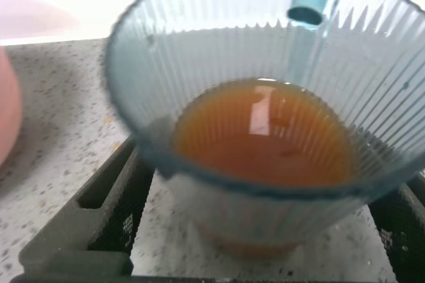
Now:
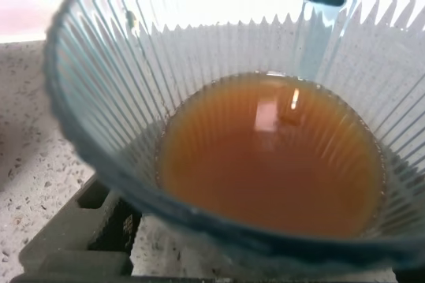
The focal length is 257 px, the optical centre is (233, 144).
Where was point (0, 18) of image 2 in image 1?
[18, 22]
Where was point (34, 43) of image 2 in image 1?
[48, 45]
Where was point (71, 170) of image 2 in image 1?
[87, 160]
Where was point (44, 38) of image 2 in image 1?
[58, 40]
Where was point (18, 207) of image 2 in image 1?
[42, 192]
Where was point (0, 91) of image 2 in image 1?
[19, 89]
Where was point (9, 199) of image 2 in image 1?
[34, 185]
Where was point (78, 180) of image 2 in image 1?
[94, 170]
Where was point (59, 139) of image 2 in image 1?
[75, 133]
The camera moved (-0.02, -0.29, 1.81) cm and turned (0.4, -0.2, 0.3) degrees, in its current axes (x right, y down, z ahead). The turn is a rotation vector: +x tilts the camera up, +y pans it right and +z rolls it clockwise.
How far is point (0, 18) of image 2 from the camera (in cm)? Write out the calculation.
In image 1: (18, 22)
Lens distortion: small
Corrected for the turn = (18, 22) rotated by (-0.4, 0.2, -0.3) degrees = (20, 26)
Shift in x = 20 − 0 = 20 px
Pixels from centre = 20 − 233 = -213 px
Depth = (focal length × move right − pixels from centre × move ahead) ÷ shift = (257 × (-0.02) − (-213) × 1.81) ÷ 20 = (-5.14 − (-385.53)) ÷ 20 = 380.39 ÷ 20 = 19.0 cm
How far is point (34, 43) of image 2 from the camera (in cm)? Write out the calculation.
In image 1: (48, 45)
Lens distortion: small
Corrected for the turn = (48, 45) rotated by (-0.4, 0.2, -0.3) degrees = (49, 48)
Shift in x = 49 − 34 = 15 px
Pixels from centre = 49 − 233 = -184 px
Depth = (focal length × move right − pixels from centre × move ahead) ÷ shift = (257 × (-0.02) − (-184) × 1.81) ÷ 15 = (-5.14 − (-333.04)) ÷ 15 = 327.9 ÷ 15 = 21.9 cm
